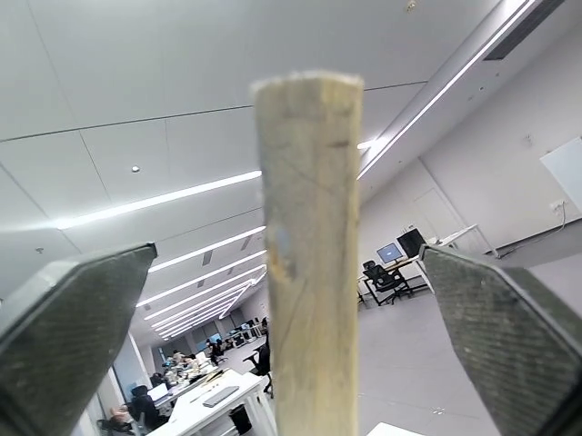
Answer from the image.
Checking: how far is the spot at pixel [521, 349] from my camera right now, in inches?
Approximately 2.4 in.
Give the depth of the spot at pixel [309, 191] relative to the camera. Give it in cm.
Approximately 6.9 cm.
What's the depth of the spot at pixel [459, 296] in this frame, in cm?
Approximately 8.0 cm.
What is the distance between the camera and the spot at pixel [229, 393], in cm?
Approximately 159.3 cm.
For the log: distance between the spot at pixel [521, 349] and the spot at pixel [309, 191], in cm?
Approximately 6.1 cm.
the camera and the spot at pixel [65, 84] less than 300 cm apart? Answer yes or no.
Yes.
